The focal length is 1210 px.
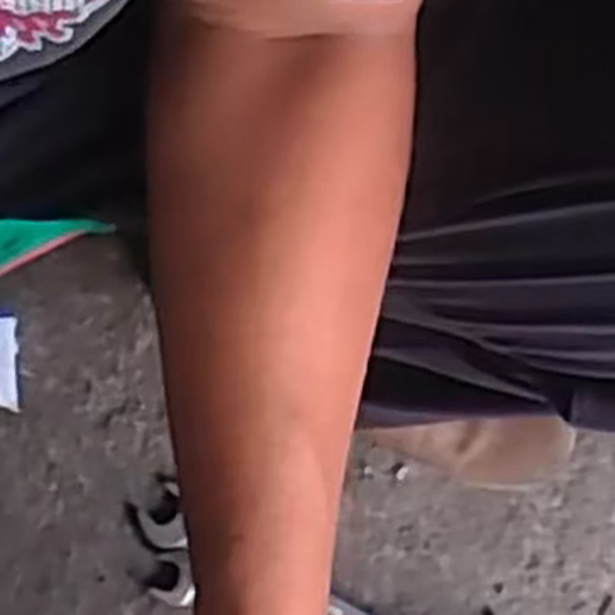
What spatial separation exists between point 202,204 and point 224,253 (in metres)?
0.018

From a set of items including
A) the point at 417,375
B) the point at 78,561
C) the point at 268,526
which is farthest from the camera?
the point at 78,561

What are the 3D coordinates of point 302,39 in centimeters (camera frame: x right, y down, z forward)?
(-0.2, -8.5, 38.8)

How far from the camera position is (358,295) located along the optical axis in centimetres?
40.7

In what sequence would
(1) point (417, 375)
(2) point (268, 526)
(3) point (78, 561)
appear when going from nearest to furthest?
(2) point (268, 526), (1) point (417, 375), (3) point (78, 561)

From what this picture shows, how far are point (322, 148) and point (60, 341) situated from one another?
0.483m

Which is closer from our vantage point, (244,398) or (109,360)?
(244,398)

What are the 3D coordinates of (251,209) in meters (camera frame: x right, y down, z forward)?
(-0.018, -0.031, 0.382)

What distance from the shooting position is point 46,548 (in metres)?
0.806

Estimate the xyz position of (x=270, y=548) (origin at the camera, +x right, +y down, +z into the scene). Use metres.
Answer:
(-0.012, 0.075, 0.374)

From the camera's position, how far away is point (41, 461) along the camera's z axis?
2.678 ft

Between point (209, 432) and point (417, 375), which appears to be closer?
point (209, 432)

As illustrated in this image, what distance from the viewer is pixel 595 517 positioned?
2.718 feet

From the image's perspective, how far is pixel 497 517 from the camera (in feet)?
2.714

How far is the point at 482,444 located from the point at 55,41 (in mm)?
483

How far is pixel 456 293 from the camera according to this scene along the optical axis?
1.431 feet

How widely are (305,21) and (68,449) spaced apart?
504mm

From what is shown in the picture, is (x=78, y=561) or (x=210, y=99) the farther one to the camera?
(x=78, y=561)

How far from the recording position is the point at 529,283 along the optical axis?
0.418 meters

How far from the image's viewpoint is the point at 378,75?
0.392 m

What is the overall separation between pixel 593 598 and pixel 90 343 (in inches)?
15.18

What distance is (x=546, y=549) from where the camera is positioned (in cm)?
82.3
